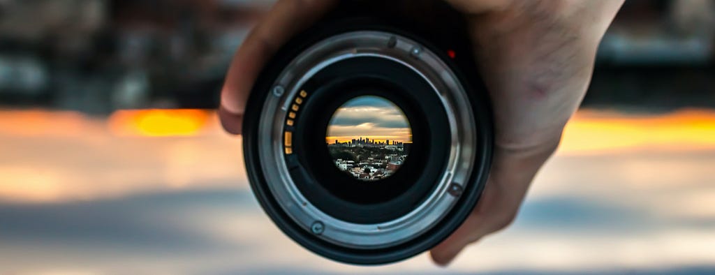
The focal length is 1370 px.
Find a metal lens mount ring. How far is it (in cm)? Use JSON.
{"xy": [392, 54], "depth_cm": 40.4}
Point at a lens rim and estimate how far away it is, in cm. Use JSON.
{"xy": [394, 246], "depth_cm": 40.8}
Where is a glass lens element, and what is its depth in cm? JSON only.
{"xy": [369, 138], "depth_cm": 41.1}
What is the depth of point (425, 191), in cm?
41.2
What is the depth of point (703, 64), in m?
0.462
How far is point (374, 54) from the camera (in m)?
0.404
